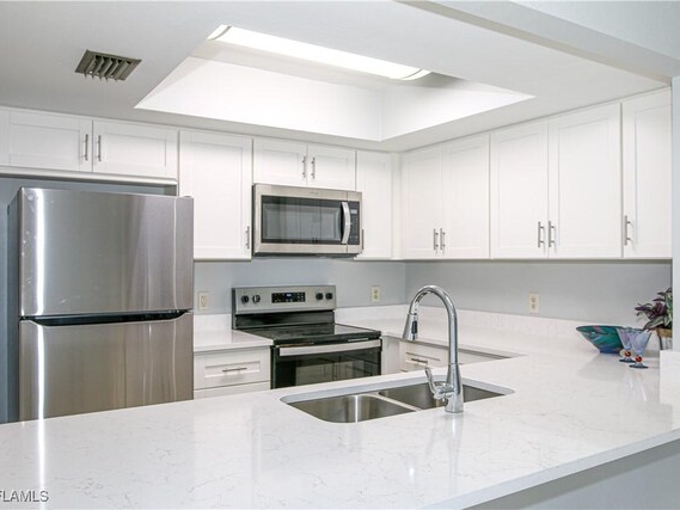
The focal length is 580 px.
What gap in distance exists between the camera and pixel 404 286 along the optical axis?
4373 millimetres

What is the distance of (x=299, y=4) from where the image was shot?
5.60ft

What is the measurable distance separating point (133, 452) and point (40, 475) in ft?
0.65

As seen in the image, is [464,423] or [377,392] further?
[377,392]

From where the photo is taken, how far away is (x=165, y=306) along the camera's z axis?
2.71m

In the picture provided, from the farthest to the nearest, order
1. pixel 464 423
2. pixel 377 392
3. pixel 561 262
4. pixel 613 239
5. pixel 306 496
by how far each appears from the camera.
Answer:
pixel 561 262 > pixel 613 239 > pixel 377 392 > pixel 464 423 > pixel 306 496

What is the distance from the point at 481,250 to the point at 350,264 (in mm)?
1103

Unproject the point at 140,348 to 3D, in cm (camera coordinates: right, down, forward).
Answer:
(-90, 42, 265)

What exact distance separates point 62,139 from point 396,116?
5.80 feet

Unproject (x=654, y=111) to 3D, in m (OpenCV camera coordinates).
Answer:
(1.34, -0.61, 2.46)

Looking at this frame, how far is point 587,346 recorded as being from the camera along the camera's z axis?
286 centimetres

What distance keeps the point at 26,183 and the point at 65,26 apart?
1418 mm

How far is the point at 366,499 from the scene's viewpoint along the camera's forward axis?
1.07m

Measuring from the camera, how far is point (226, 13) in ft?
5.77

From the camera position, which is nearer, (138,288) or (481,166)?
(138,288)

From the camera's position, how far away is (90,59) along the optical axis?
214cm

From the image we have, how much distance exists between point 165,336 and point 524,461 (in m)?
1.88

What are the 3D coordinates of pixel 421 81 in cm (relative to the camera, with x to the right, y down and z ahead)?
(44, -94, 316)

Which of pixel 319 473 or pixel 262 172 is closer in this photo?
pixel 319 473

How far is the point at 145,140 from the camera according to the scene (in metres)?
3.02

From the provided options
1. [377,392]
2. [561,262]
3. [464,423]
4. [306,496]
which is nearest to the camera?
[306,496]

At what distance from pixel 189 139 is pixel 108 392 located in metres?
1.37

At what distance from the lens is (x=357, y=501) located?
1.07m
